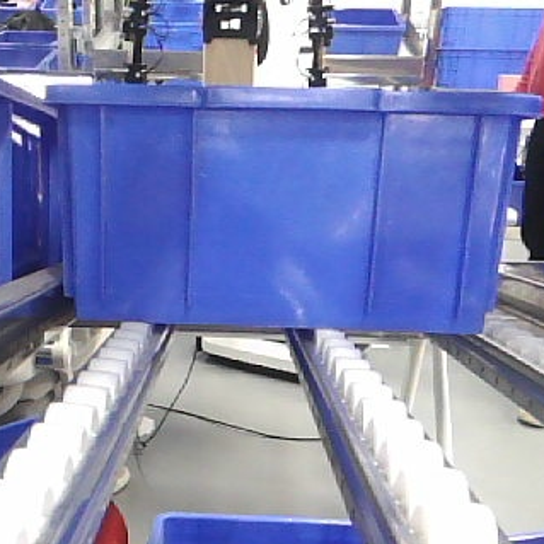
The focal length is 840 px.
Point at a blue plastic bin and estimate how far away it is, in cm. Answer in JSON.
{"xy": [345, 208], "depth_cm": 62.8}
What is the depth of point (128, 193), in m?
0.635
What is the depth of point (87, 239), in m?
0.646
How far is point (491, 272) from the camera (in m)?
0.645
